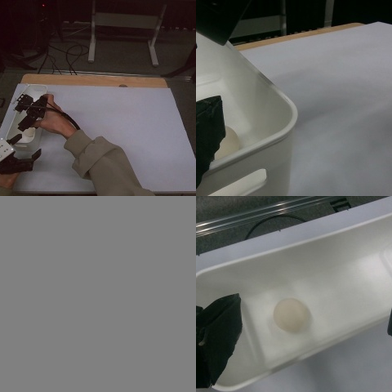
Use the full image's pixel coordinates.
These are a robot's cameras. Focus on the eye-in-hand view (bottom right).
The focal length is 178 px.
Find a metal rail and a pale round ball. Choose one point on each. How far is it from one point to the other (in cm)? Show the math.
Metal rail: pixel (225, 224), depth: about 109.6 cm
Pale round ball: pixel (292, 314), depth: about 23.8 cm
Difference across the image: about 63.3 cm
Depth difference = 109.6 - 23.8 = 85.8 cm
Total distance = sqrt(difference across the image^2 + depth difference^2) = sqrt(63.3^2 + 85.8^2) = 106.6 cm
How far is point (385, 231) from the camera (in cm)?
21.2
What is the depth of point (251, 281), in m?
0.199
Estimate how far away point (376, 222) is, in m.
0.183
